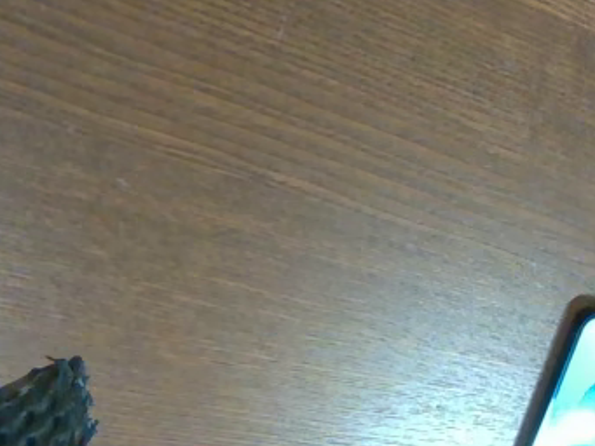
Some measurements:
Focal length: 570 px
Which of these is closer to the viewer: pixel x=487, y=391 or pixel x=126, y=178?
pixel x=126, y=178

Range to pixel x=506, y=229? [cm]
25.1

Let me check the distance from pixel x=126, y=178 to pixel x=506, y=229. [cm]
16.4

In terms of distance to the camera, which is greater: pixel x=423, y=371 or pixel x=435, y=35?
pixel x=423, y=371

